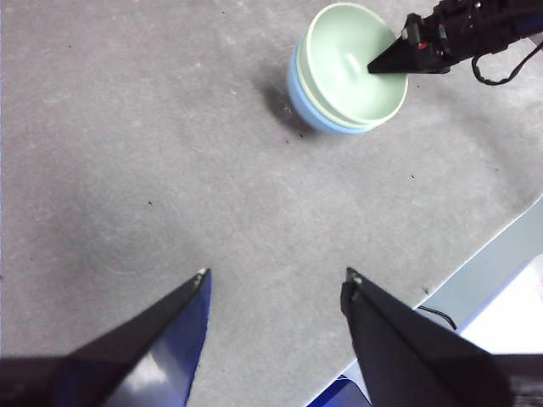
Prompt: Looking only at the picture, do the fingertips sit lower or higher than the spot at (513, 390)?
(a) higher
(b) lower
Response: a

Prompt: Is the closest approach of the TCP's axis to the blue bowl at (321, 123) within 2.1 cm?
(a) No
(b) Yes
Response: a

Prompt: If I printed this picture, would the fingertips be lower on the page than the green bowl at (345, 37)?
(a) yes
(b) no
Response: a

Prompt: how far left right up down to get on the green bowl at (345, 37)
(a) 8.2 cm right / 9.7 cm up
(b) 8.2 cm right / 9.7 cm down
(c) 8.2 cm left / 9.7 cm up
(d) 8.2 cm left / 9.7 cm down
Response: a

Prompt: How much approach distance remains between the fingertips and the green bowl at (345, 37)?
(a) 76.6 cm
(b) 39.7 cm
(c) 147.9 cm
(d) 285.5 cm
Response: b

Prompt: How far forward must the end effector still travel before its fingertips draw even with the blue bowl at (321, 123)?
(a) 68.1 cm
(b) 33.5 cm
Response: b

